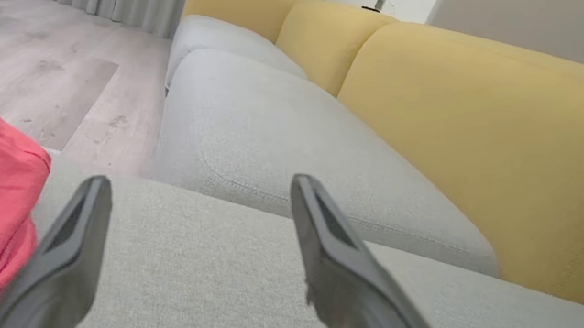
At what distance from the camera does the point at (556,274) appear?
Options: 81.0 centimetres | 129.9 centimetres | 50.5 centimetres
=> 81.0 centimetres
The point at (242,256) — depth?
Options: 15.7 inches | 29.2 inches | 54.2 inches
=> 15.7 inches
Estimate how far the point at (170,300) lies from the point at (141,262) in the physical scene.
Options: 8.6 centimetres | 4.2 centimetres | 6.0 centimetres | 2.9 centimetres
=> 4.2 centimetres
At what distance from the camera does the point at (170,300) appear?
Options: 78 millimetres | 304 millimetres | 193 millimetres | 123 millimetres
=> 304 millimetres
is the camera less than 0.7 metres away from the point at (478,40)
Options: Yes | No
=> No
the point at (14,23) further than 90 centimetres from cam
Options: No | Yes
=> Yes
